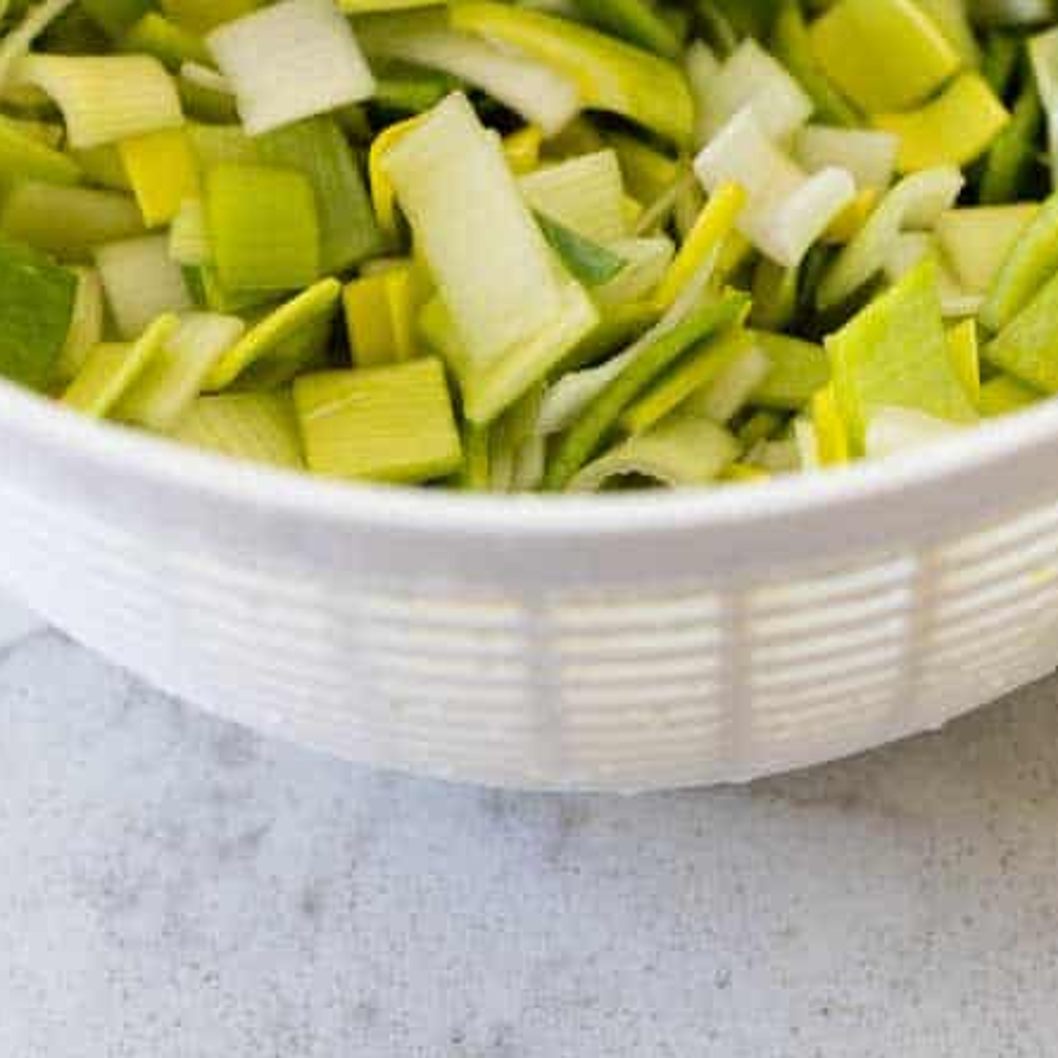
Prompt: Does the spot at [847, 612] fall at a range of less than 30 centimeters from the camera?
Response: no

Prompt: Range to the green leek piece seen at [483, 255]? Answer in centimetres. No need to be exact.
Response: 48

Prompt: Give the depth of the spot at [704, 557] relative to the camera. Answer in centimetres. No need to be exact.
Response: 39

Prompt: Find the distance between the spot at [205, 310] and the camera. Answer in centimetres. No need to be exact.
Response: 49

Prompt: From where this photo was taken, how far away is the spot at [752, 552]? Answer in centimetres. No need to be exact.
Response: 39

